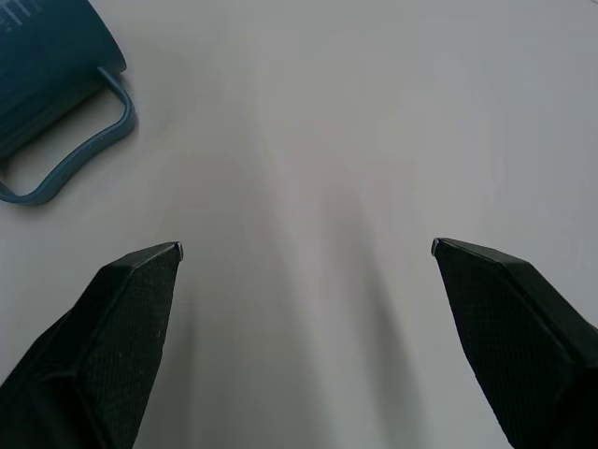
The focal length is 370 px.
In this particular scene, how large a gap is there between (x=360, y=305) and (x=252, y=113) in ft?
0.351

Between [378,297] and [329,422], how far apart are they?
0.049 m

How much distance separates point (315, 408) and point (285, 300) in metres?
0.041

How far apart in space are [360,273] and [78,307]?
110 mm

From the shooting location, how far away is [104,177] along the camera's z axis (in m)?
0.174

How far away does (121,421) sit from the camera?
0.211ft

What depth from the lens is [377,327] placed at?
14.3 cm

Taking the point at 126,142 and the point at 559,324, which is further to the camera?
the point at 126,142

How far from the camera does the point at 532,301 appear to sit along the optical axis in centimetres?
6.4

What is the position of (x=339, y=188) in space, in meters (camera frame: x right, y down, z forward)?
(0.021, -0.016, 0.168)

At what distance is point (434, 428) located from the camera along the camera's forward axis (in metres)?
0.125

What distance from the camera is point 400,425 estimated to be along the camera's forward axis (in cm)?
12.8

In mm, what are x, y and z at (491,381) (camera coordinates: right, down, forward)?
(40, 32, 74)

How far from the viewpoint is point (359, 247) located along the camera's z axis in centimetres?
15.6

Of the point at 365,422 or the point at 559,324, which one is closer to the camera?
the point at 559,324

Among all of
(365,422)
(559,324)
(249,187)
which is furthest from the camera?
(249,187)

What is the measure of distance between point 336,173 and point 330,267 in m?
0.045

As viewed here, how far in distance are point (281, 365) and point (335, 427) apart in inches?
1.13

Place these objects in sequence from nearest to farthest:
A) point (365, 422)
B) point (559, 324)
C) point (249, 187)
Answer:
1. point (559, 324)
2. point (365, 422)
3. point (249, 187)

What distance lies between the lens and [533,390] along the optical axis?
6.3 centimetres

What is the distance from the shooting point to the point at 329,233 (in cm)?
16.0

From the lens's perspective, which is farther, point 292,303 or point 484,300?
point 292,303

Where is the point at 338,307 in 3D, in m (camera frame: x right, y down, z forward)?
(0.018, 0.034, 0.147)
